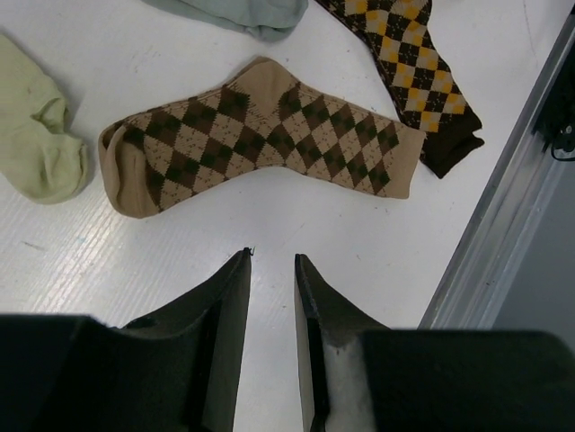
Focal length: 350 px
For pixel <65, 65> versus pixel <375, 245>, closer to the camera is pixel <65, 65>.
Looking through the camera, pixel <390, 115> is about 37.4 centimeters away.
The 3D distance between pixel <245, 391> and pixel <65, 65> comes to 32.4 centimeters.
Looking at pixel <181, 123> and pixel <439, 299>, the one further back is pixel <439, 299>.
Measured from the camera, pixel <443, 238> is 41.0 centimeters away.
